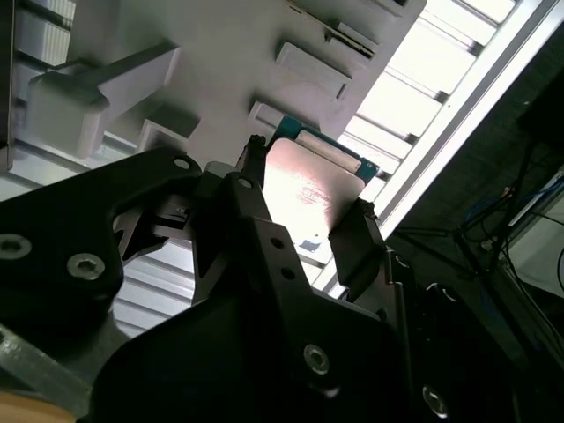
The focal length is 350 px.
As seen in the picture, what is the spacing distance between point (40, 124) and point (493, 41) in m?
0.29

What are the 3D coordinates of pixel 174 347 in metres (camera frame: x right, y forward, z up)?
(-0.018, 0.060, -0.024)

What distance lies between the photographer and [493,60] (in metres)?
0.26

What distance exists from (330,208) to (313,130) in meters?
0.03

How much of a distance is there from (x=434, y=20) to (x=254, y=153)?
0.20 metres

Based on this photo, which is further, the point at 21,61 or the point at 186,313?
the point at 21,61

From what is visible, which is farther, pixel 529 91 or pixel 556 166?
pixel 556 166

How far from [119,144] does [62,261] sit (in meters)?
0.28

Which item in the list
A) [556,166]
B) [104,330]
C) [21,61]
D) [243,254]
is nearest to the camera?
[104,330]

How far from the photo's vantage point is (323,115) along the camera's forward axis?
0.923 ft

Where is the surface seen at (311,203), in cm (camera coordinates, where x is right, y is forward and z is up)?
(1.3, 14.7, 0.3)

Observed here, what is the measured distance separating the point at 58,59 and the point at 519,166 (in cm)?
135.7

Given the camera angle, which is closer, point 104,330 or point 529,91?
point 104,330

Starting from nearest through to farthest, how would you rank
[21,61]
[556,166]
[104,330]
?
[104,330] → [21,61] → [556,166]

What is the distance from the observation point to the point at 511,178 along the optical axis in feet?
3.99

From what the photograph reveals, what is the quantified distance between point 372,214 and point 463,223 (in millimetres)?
1260

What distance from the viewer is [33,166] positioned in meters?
0.32

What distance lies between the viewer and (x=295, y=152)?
0.14m

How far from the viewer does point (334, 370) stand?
6.3cm

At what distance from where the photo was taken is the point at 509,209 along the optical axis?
1092 millimetres

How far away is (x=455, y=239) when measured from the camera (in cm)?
123.7

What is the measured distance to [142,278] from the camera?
1.300 ft

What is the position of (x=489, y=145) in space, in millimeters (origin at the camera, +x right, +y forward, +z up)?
(701, 1163, 215)
